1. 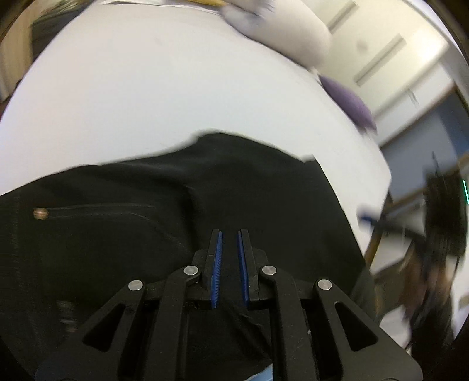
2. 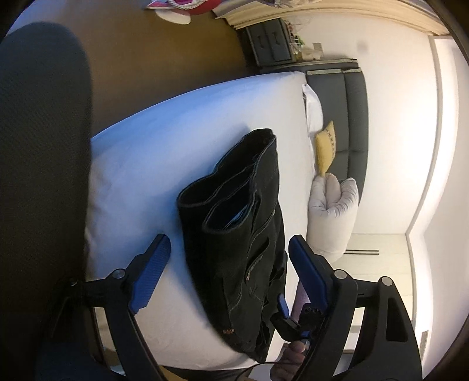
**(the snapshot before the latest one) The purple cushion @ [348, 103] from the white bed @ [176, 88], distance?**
The distance is about 95.2 centimetres.

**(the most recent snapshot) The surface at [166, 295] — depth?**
Its depth is about 13.2 centimetres.

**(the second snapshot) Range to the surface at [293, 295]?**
85.9 centimetres from the camera.

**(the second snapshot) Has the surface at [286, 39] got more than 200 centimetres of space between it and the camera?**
no

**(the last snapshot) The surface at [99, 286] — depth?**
Its depth is about 6.7 centimetres.

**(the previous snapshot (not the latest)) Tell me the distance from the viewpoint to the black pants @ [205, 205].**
21.1 centimetres from the camera.

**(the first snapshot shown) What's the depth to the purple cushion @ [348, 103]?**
I'd say 77.9 centimetres.

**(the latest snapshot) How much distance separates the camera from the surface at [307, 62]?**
I'd say 141.3 centimetres.

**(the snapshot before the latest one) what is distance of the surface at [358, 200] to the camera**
Looks like 45.2 centimetres.

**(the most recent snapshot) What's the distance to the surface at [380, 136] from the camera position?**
Approximately 148.2 centimetres.

